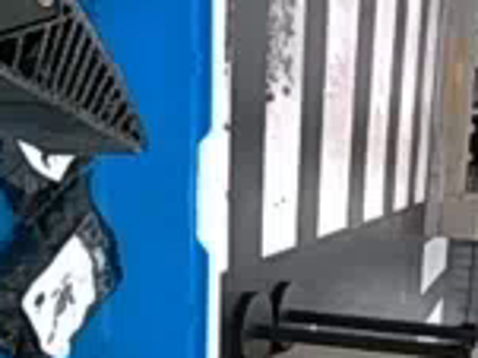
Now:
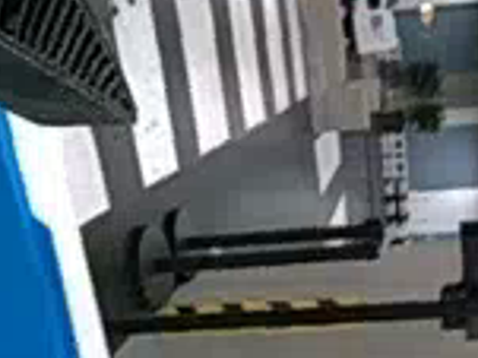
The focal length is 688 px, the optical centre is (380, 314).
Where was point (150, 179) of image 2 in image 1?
[268, 250]
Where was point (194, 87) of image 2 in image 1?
[324, 175]
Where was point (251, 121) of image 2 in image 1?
[369, 215]
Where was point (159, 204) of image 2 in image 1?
[272, 275]
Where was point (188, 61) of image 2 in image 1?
[324, 152]
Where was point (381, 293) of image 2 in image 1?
out of view
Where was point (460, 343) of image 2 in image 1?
out of view
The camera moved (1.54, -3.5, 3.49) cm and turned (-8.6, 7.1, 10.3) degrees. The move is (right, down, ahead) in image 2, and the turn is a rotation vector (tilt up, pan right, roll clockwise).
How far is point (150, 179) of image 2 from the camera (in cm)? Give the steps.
In image 1: (268, 250)
Lens distortion: small
Without the rotation = (268, 250) rotated by (8.6, -7.1, -10.3) degrees = (155, 171)
Disparity in y = 171 - 179 = -8 px, too small to triangulate
Depth ≈ 273.6 cm
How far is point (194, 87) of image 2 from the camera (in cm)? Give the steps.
In image 1: (324, 175)
Lens distortion: small
Without the rotation = (324, 175) rotated by (8.6, -7.1, -10.3) degrees = (197, 81)
Disparity in y = 81 - 87 = -6 px, too small to triangulate
Depth ≈ 328.4 cm
